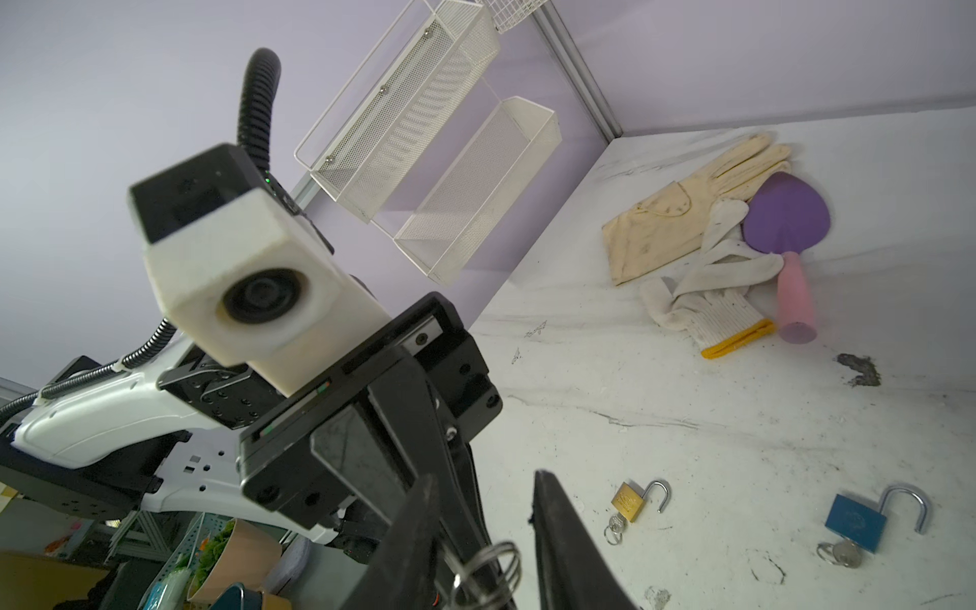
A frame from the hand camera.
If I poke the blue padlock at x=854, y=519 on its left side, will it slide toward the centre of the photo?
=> no
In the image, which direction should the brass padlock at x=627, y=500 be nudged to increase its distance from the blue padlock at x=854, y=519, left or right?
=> left
